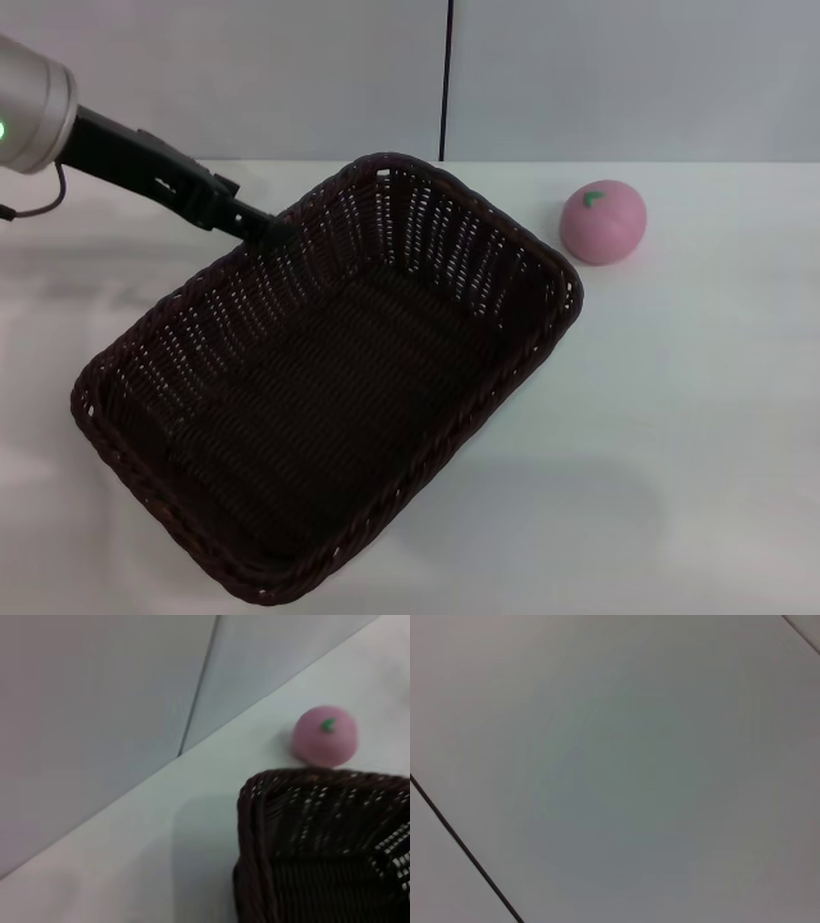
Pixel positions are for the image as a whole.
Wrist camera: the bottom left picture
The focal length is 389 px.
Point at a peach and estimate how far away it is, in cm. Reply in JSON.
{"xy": [325, 735], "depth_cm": 40.4}
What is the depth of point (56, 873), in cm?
31.6
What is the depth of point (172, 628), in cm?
24.6
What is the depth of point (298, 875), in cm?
35.9
